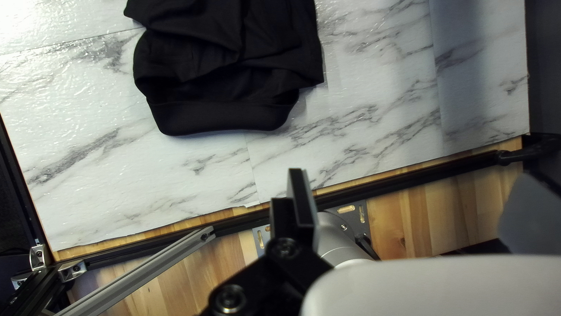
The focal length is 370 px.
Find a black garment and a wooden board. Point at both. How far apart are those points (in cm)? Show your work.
Black garment: at (228, 50), depth ≈ 48.0 cm
Wooden board: at (431, 218), depth ≈ 61.1 cm
Gap across the image ≈ 40.5 cm
Depth gap = 61.1 - 48.0 = 13.1 cm
Total distance = sqrt(gap across the image^2 + depth gap^2) = sqrt(40.5^2 + 13.1^2) = 42.6 cm
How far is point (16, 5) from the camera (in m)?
0.455
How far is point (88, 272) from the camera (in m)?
0.537
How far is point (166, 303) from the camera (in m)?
0.570
